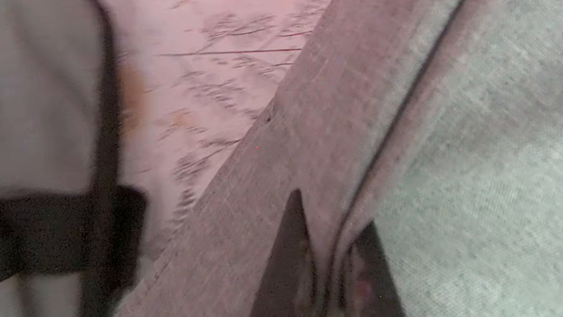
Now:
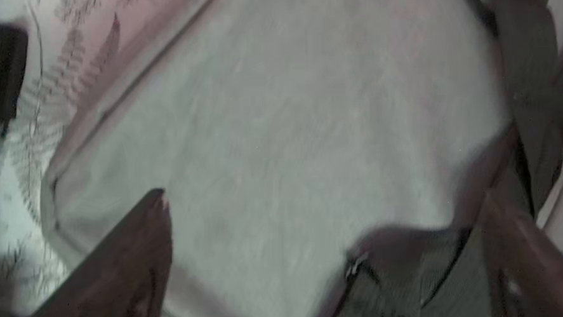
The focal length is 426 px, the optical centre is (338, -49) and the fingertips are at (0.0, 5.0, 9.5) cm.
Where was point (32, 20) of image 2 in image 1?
[152, 182]
